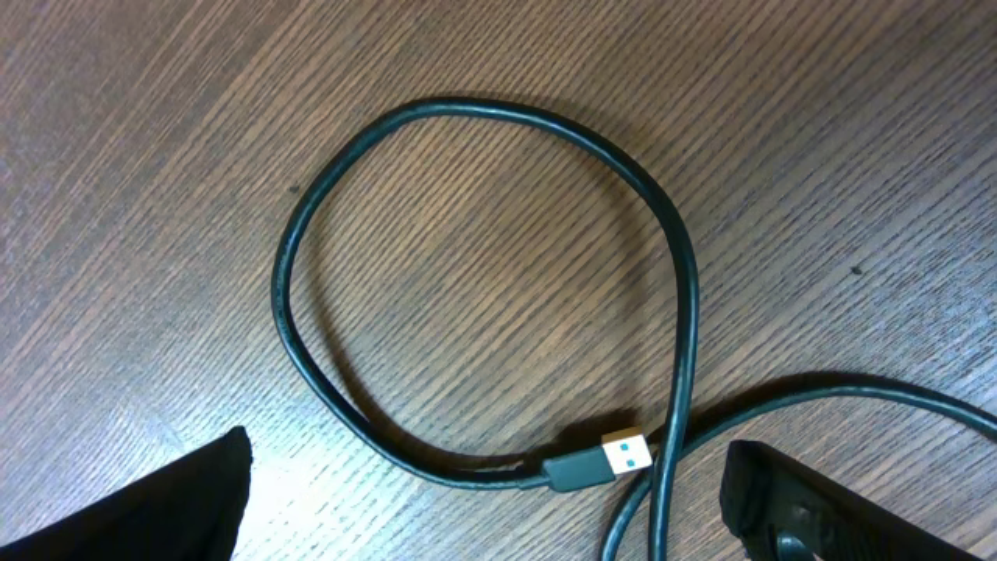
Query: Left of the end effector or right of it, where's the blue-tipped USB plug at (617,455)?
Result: right
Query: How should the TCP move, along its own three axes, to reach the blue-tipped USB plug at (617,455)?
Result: right by 3.6cm, then down by 3.6cm, then forward by 4.0cm
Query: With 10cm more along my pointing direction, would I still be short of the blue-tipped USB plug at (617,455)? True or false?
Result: false
